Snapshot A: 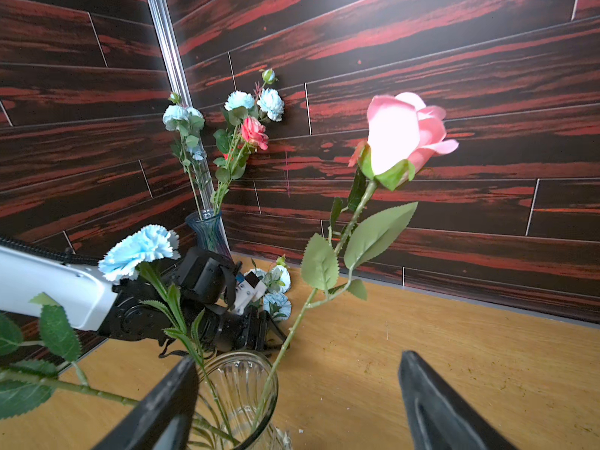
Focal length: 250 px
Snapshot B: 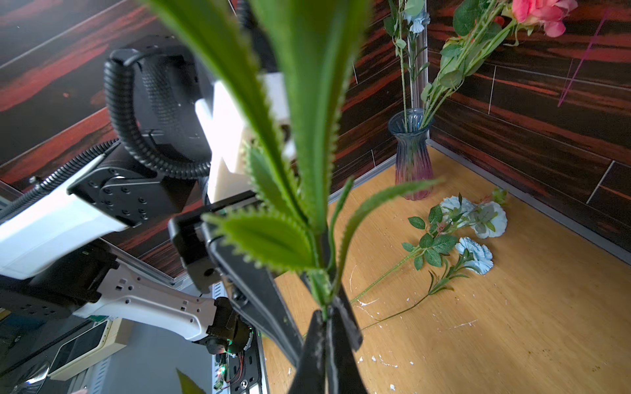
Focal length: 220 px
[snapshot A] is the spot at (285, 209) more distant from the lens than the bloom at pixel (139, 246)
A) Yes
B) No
A
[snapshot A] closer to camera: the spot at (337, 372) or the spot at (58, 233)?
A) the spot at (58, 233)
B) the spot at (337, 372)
B
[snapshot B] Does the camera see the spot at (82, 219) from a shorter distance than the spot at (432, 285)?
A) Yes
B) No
A
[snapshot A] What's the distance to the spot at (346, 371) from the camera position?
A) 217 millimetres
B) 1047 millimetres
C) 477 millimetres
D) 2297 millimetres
C
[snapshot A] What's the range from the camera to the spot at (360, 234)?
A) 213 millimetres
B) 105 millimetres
A
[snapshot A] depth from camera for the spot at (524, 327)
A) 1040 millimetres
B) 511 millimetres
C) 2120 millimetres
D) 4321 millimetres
B
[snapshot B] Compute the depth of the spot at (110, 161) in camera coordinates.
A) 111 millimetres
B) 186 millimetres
B
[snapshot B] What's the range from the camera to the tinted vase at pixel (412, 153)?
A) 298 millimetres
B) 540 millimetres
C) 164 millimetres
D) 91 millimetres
B
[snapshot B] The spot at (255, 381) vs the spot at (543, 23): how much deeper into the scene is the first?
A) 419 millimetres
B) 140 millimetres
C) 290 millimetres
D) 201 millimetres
D
